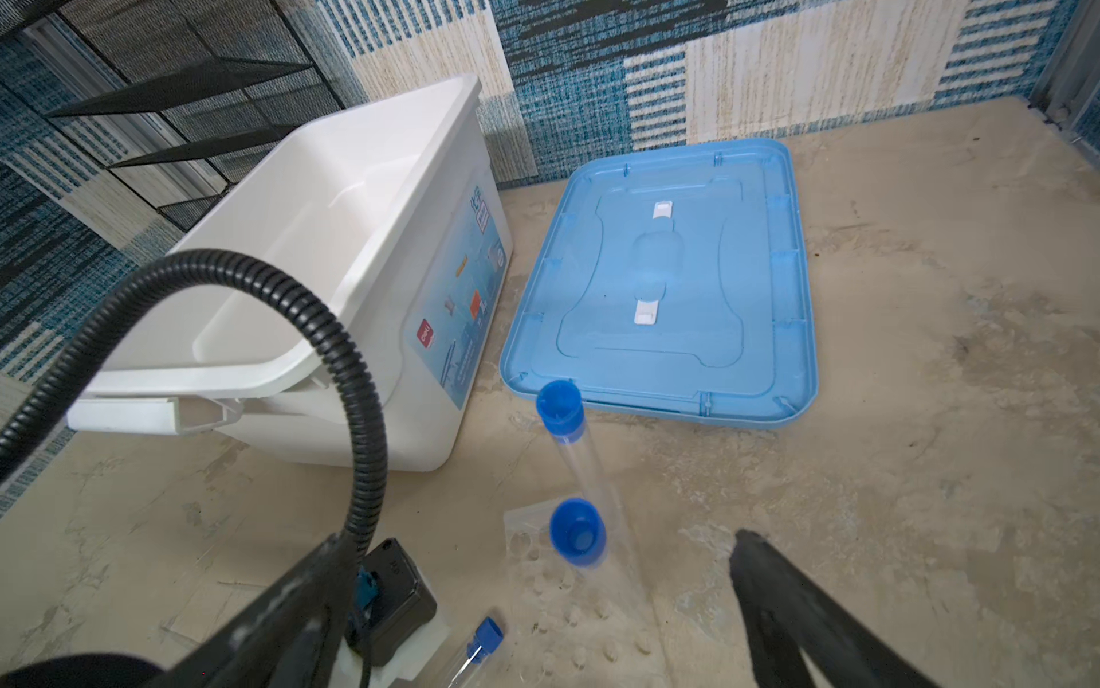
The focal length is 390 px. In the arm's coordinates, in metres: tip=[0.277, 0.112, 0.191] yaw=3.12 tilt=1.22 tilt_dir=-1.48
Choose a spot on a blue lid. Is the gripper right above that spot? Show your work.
Blue lid: at (666, 313)
Where the gripper would land: (632, 648)
Gap right in the picture ≈ 0.067 m
Gap up in the picture ≈ 0.220 m
Picture right, in the arm's axes = (cos(yaw), sin(yaw)) = (cos(3.12), sin(3.12)) = (-1.000, 0.022)
Picture up, in the arm's axes = (-sin(yaw), cos(yaw)) = (-0.022, -1.000)
Move = gap right × picture right + gap up × picture up = 0.067 × (-1.000, 0.022) + 0.220 × (-0.022, -1.000) = (-0.072, -0.219) m
Goal = tip + move = (0.277, 0.112) + (-0.072, -0.219) = (0.205, -0.107) m
Length of the move = √((-0.072)² + (-0.219)²) = 0.231 m
Lined up (within 0.02 m)? 0.231 ≥ 0.02, so no
